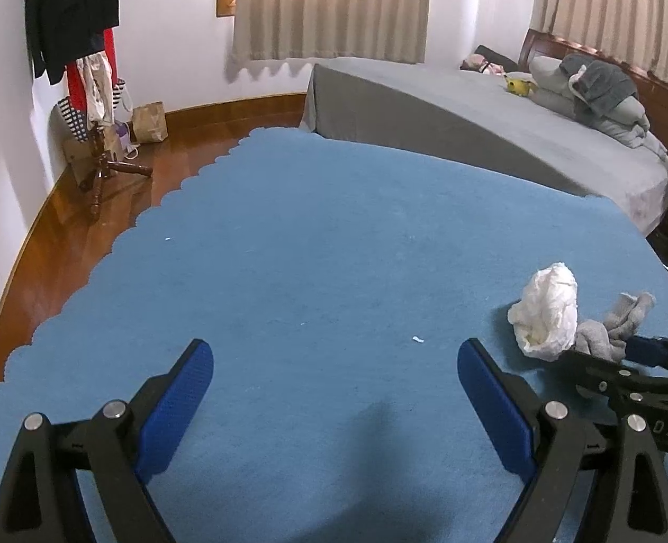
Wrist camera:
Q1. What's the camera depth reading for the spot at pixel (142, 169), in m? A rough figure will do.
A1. ~1.4 metres

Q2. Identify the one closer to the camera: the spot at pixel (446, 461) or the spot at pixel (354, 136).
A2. the spot at pixel (446, 461)

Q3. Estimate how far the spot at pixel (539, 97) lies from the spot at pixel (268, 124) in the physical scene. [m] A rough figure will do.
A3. ~1.8 metres

